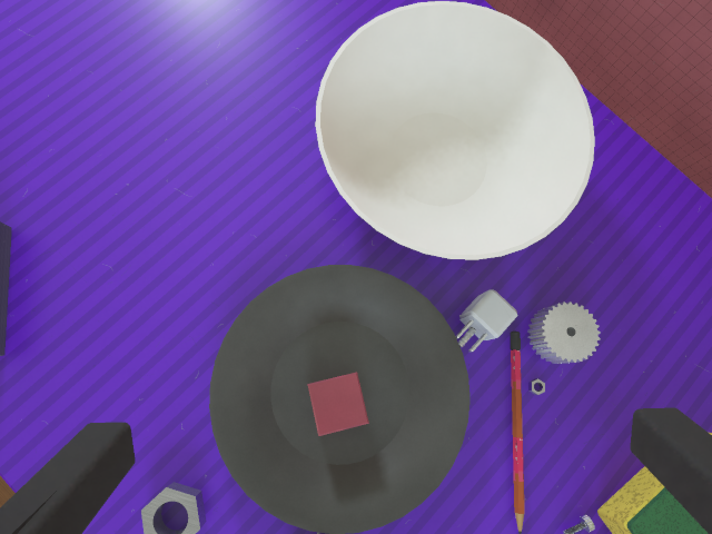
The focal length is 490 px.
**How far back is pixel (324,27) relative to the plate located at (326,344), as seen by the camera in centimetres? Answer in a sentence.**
The additional distance from the camera to pixel (324,27), beyond the plate located at (326,344), is 6.1 cm.

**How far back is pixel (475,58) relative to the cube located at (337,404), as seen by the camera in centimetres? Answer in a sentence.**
The additional distance from the camera to pixel (475,58), beyond the cube located at (337,404), is 7.2 cm.

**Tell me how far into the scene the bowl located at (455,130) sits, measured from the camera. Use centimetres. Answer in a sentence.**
The camera sees the bowl located at (455,130) at a depth of 38.4 cm.

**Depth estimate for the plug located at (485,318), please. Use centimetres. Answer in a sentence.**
The camera is separated from the plug located at (485,318) by 32.3 cm.

